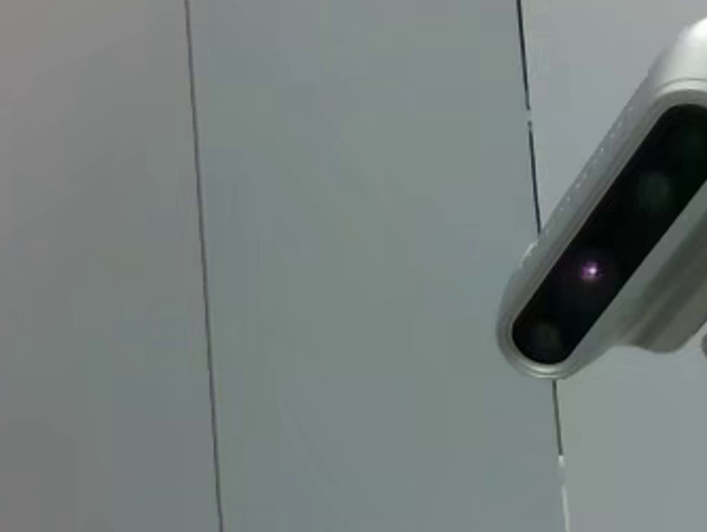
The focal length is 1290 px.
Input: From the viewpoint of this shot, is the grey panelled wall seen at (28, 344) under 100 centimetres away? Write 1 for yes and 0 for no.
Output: 1
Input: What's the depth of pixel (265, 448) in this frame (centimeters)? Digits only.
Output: 64.7
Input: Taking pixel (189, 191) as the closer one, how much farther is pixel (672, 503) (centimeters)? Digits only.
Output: 29.7
